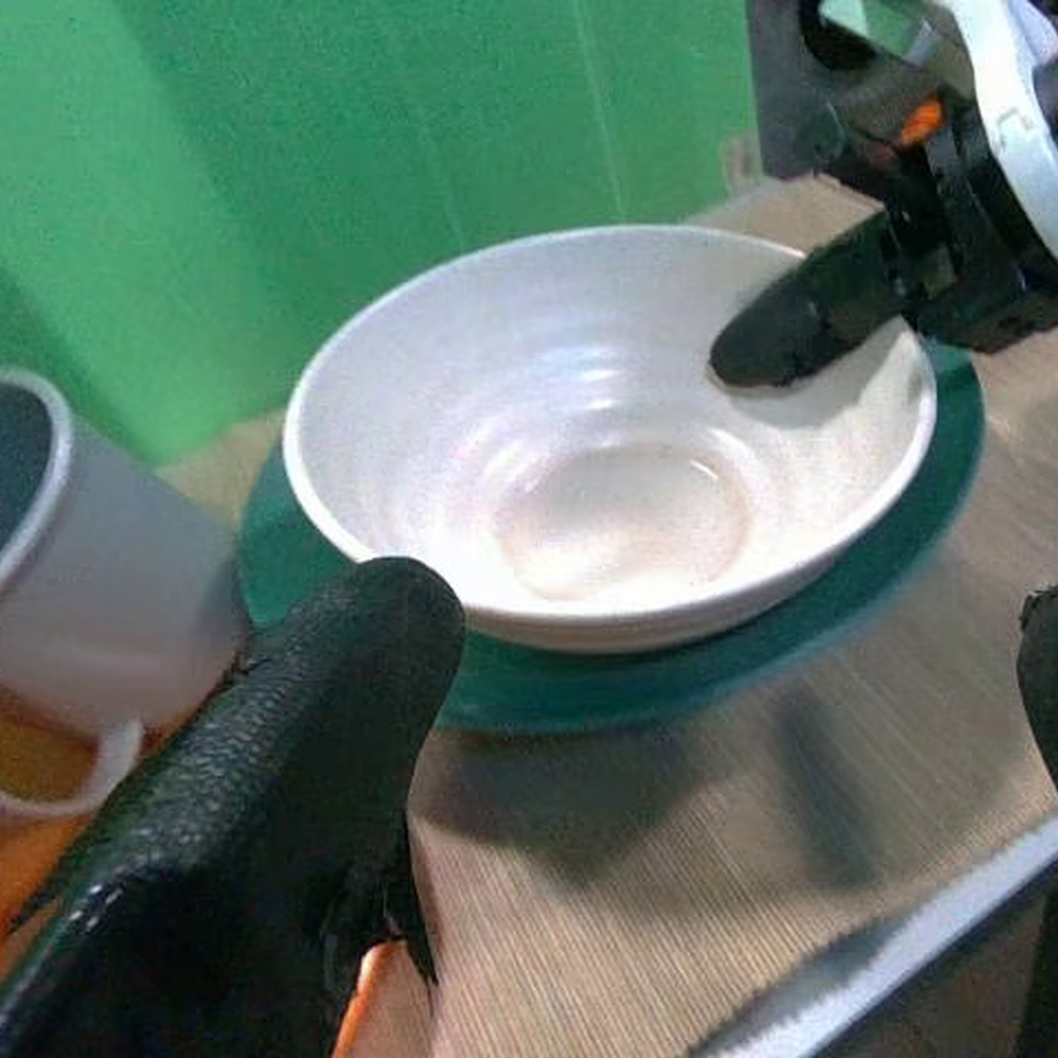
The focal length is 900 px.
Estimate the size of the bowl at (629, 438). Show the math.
Physical span ≈ 15.3 cm
Opposite edges: (283, 438), (929, 438)
Apparent span = 929 - 283 = 646 px
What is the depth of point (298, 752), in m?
0.065
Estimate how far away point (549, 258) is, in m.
0.291
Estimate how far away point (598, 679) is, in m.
0.206
